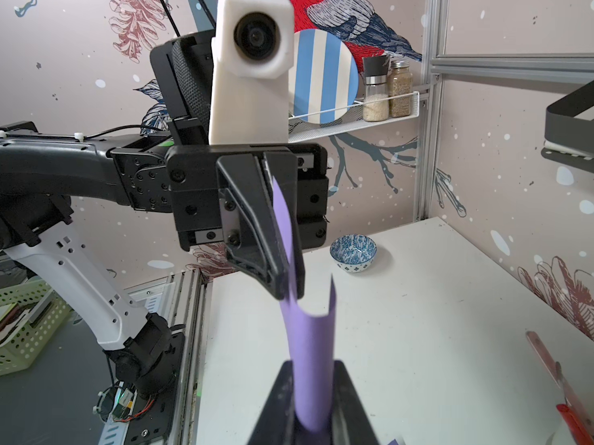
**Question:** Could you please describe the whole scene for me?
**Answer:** A black robotic gripper holds a thin purple item above a white tabletop, with another gripper's fingers visible at the bottom of the view. A small patterned bowl sits toward the back of the table, and a shelf above it holds a striped round plate and two spice grinders or jars. The walls are pale pink with sea-themed drawings, and a green basket is visible at the lower left.

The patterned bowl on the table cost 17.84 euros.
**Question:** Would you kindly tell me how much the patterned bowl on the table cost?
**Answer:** The patterned bowl cost 17.84 euros.

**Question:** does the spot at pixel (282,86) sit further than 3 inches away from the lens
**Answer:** Yes.

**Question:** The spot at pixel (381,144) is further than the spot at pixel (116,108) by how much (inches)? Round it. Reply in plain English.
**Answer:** by 7 inches

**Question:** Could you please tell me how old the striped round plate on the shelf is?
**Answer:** Sorry, the photo can't show that.

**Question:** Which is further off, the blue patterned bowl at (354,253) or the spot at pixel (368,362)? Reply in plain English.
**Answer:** My answer is the blue patterned bowl at (354,253).

